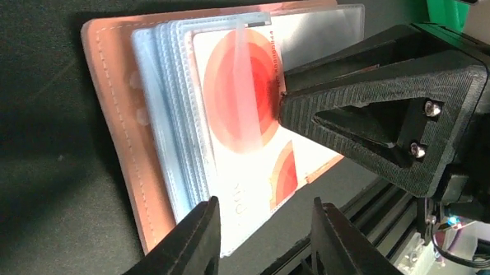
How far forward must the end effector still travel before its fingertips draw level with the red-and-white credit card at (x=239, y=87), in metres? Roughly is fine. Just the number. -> 0.05
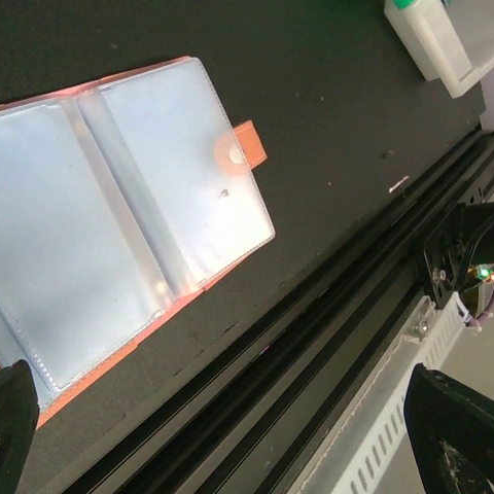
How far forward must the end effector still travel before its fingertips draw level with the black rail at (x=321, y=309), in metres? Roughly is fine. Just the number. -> 0.16
